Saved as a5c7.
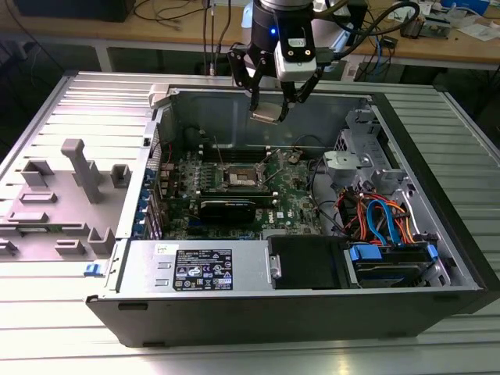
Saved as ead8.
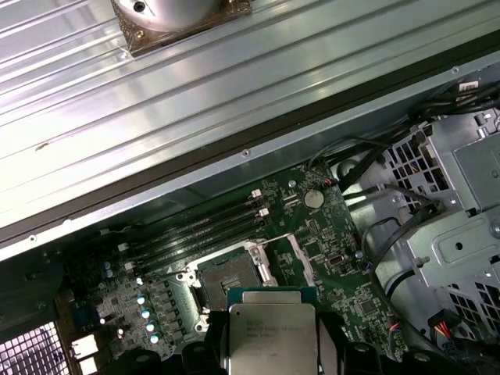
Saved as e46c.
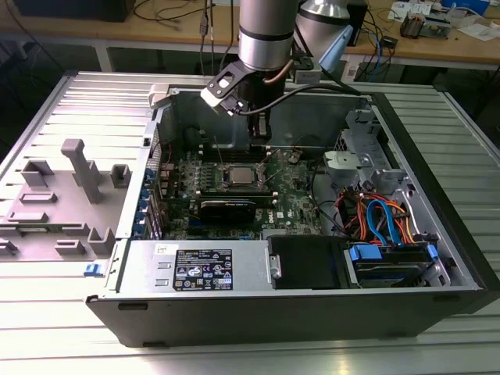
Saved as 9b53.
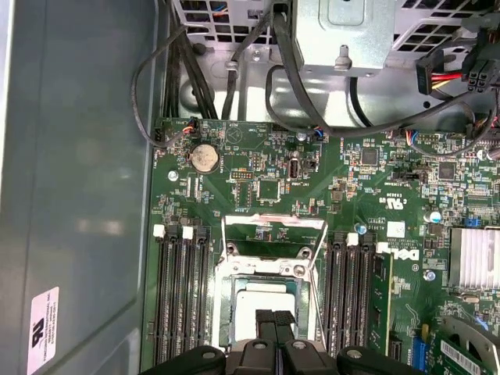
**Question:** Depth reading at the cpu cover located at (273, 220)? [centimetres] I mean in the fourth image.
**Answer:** 22.9

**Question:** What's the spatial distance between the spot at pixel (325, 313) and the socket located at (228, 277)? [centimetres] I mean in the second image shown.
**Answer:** 18.9

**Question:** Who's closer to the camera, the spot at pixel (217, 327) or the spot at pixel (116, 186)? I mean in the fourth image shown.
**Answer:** spot at pixel (116, 186)

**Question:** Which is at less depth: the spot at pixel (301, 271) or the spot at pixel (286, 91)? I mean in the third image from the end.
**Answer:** spot at pixel (301, 271)

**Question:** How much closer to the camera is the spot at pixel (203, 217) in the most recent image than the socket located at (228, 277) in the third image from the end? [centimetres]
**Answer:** 8.7

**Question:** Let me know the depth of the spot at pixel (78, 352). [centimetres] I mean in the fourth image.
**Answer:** 14.9

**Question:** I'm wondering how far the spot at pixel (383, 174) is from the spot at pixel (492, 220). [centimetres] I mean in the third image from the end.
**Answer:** 12.2

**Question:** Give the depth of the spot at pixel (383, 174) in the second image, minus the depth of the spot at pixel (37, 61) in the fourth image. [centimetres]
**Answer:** 23.7

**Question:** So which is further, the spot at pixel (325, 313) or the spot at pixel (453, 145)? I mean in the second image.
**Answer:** spot at pixel (453, 145)

